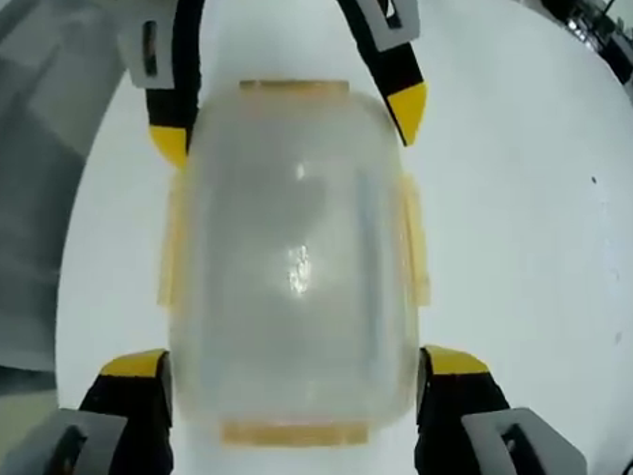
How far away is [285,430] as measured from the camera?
0.105 m

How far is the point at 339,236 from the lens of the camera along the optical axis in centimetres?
13.3

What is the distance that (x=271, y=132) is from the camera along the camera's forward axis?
142 millimetres

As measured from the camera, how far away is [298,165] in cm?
13.8

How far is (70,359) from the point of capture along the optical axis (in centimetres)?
15.4

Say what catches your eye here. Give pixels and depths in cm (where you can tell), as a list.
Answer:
- container [293, 263]: 12.9 cm
- side latch [176, 242]

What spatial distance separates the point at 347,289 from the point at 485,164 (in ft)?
0.639

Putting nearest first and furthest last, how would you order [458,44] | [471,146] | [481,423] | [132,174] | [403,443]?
[481,423]
[403,443]
[132,174]
[471,146]
[458,44]

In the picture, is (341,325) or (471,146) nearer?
(341,325)

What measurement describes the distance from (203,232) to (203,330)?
0.046m

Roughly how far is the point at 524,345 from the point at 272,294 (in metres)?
0.219

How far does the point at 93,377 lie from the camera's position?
0.154 meters

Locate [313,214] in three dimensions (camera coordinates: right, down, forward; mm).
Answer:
(-1, -11, 134)

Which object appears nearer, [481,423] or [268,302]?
[481,423]

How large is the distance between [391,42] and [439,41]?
274 mm

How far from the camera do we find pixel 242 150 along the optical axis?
139 mm

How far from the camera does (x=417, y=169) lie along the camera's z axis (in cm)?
21.8

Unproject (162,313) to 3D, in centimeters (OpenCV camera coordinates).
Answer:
(-10.5, 5.5, 17.5)
